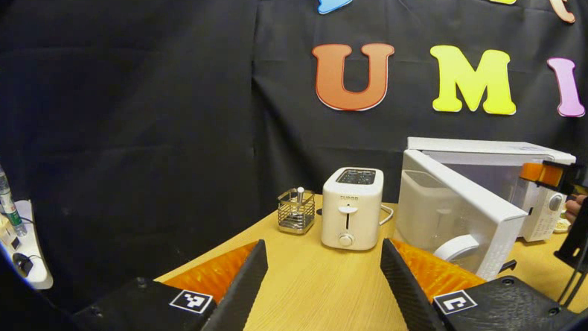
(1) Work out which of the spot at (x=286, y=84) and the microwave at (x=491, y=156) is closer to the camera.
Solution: Between the spot at (x=286, y=84) and the microwave at (x=491, y=156), the one more in the foreground is the microwave at (x=491, y=156).
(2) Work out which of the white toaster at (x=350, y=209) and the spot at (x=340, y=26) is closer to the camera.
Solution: Between the white toaster at (x=350, y=209) and the spot at (x=340, y=26), the one more in the foreground is the white toaster at (x=350, y=209).
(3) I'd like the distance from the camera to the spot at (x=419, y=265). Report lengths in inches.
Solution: Seen from the camera, the spot at (x=419, y=265) lies at a depth of 4.2 in.
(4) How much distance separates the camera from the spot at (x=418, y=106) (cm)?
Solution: The spot at (x=418, y=106) has a depth from the camera of 72.2 cm.
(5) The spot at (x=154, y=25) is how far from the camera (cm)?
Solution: From the lens, the spot at (x=154, y=25) is about 56.7 cm away.
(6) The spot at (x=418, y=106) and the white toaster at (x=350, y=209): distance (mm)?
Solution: Measured point to point, the spot at (x=418, y=106) and the white toaster at (x=350, y=209) are 541 mm apart.
